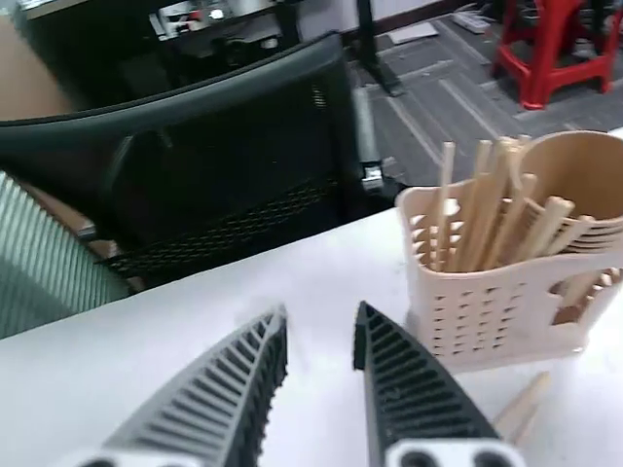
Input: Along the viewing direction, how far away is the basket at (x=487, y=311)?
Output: 29.3 cm
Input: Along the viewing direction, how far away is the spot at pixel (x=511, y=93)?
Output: 165.6 cm
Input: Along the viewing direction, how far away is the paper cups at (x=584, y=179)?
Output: 27.5 cm
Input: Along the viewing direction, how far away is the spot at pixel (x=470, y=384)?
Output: 34.7 cm
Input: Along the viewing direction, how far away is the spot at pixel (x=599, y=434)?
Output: 31.5 cm
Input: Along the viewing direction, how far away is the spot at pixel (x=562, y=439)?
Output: 31.8 cm
